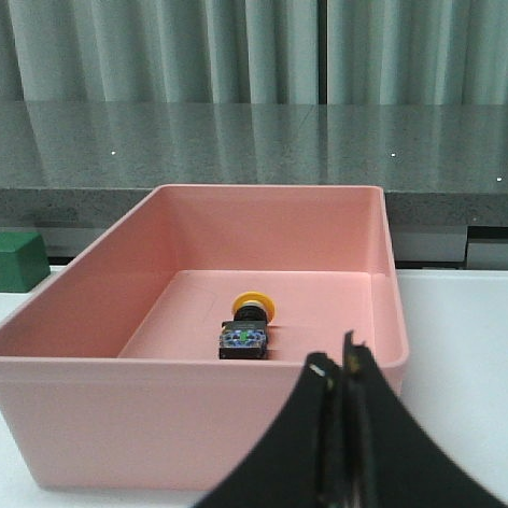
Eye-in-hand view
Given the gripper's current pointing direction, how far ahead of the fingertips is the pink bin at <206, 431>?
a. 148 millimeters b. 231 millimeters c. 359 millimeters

a.

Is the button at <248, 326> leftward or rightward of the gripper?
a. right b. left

b.

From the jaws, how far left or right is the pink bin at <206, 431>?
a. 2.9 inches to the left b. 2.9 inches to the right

a.

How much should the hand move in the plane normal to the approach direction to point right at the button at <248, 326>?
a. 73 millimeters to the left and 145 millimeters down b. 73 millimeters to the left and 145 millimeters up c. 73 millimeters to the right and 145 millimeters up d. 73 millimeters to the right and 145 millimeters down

a.

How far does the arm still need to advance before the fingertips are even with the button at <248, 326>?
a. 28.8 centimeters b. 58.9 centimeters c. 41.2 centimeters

a.

